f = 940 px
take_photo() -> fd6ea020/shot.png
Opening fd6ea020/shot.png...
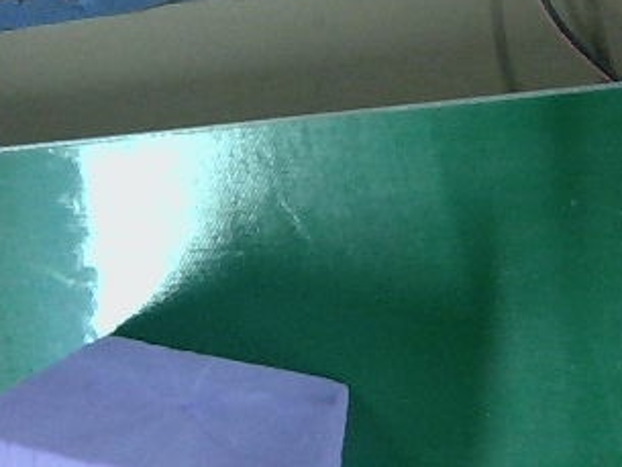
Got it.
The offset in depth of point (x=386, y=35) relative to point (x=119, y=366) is 5.3 cm.
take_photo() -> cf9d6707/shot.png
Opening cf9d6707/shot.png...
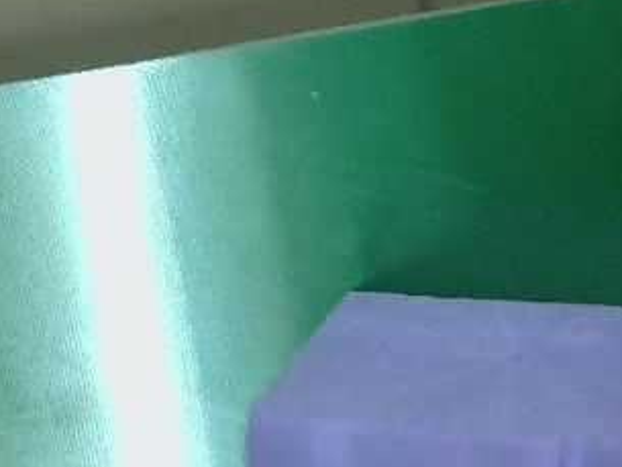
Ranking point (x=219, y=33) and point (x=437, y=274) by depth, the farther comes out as point (x=219, y=33).
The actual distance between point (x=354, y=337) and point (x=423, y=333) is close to 1.1 cm.
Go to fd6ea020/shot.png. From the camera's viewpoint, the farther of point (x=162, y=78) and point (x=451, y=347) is point (x=162, y=78).
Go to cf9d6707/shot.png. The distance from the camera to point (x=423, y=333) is 15.4 cm.
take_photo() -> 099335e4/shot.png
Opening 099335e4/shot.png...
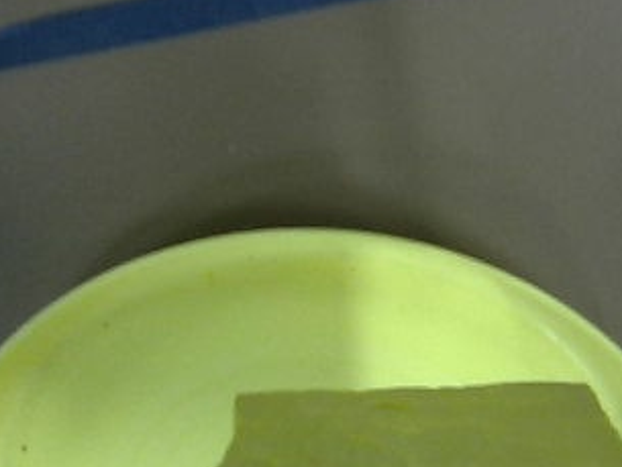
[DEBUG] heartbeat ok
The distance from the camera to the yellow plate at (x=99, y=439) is 24.0 cm.
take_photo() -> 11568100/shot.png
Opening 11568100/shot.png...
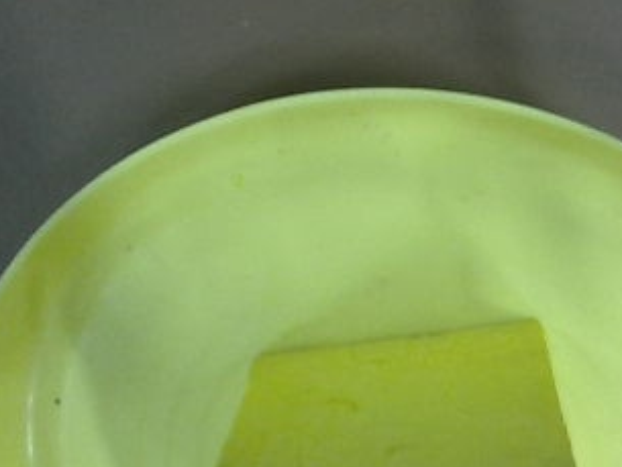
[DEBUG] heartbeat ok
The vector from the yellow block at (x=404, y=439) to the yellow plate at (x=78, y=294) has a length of 7.8 cm.
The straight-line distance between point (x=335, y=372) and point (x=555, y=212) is 5.5 cm.
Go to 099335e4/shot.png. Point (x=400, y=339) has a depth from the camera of 22.6 cm.
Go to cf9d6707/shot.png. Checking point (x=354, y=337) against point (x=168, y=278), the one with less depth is point (x=354, y=337).
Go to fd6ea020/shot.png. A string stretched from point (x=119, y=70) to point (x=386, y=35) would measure 8.4 cm.
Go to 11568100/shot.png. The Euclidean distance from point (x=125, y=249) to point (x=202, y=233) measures 1.7 cm.
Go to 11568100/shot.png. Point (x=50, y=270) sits 19.8 cm from the camera.
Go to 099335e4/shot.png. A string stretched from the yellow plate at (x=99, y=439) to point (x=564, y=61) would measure 14.4 cm.
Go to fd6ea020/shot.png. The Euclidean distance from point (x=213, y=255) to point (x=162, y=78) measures 9.3 cm.
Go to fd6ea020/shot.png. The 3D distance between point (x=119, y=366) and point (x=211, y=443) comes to 3.9 cm.
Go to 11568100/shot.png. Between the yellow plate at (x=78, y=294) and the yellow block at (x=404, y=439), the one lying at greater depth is the yellow plate.
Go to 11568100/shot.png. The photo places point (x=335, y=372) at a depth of 19.3 cm.
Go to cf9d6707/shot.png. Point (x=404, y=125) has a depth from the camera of 16.6 cm.
